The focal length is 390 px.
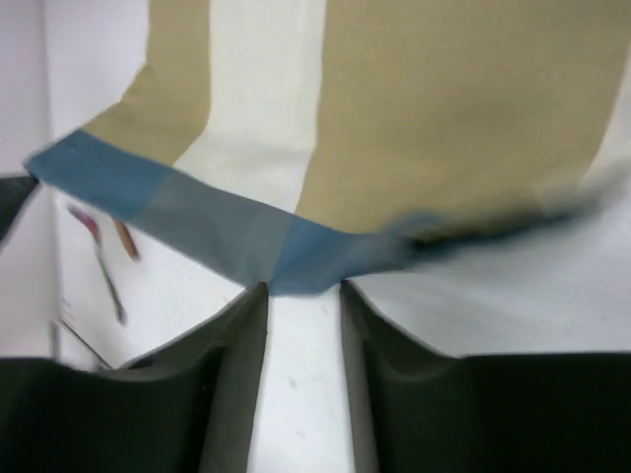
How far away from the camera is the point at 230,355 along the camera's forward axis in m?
0.08

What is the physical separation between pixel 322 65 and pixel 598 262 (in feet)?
0.68

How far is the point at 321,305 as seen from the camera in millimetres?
306

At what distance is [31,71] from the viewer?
0.67 meters

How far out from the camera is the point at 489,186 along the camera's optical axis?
21.1 centimetres

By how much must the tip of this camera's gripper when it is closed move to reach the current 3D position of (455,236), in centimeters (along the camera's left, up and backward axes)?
(-8.5, 2.1, -7.7)

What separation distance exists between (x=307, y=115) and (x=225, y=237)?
0.14 m

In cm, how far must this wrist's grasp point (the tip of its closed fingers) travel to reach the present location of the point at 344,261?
12.3

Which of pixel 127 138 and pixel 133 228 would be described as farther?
pixel 133 228

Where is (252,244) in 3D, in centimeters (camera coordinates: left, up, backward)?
(5.5, -0.5, -33.4)

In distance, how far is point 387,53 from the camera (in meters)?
0.24

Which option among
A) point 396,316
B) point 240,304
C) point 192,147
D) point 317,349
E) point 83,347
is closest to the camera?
point 240,304

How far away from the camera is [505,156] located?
203 millimetres

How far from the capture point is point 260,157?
0.32 metres

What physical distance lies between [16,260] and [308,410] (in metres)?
0.68

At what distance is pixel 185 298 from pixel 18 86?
1.753 ft

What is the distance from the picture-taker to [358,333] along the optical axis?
0.09 meters

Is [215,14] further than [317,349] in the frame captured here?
Yes

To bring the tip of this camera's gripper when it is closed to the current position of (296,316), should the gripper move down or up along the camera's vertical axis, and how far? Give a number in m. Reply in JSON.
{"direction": "down", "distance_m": 0.046}

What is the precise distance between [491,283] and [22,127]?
2.621 feet

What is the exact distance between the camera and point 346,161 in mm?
271

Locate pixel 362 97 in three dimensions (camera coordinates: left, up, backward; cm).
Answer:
(-3.0, 9.4, -25.6)

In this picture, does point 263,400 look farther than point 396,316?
Yes

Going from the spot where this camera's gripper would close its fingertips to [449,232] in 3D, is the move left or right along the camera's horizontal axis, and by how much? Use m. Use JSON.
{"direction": "right", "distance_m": 0.082}

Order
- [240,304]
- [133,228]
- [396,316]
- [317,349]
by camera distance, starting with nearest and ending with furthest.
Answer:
[240,304], [396,316], [317,349], [133,228]

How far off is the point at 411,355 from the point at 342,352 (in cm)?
22.9

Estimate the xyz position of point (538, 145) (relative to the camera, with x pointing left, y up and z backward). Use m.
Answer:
(-0.111, 0.047, -0.193)
